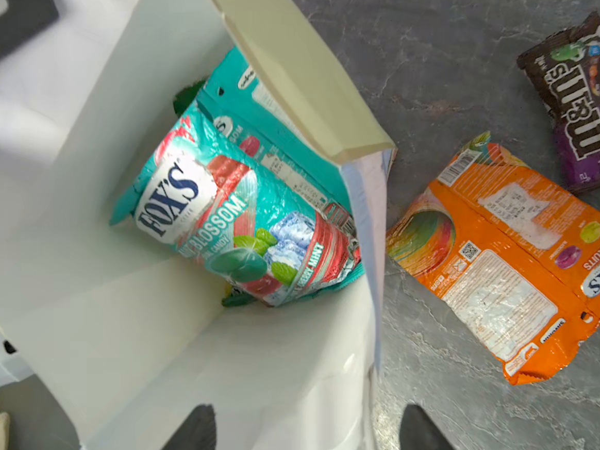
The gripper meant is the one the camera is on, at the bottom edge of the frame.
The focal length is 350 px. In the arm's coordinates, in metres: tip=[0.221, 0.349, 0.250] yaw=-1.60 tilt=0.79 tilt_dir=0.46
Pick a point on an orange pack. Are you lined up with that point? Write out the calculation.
Orange pack: at (533, 265)
Spot straight below the gripper: (420, 348)
Gap right in the image: about 0.085 m
Gap up in the image: about 0.061 m
Image right, in the arm's axes = (cos(yaw), sin(yaw)) = (cos(-1.60), sin(-1.60)) = (-0.029, -1.000)
Image up, in the arm's axes = (-sin(yaw), cos(yaw)) = (1.000, -0.029)
Move = gap right * image right + gap up * image up = 0.085 * (-0.029, -1.000) + 0.061 * (1.000, -0.029) = (0.059, -0.087) m
Target = tip + move = (0.221, 0.349) + (0.059, -0.087) = (0.280, 0.262) m
Distance to move = sqrt(0.059^2 + (-0.087)^2) = 0.105 m
Lined up (within 0.02 m)? 0.105 >= 0.02, so no
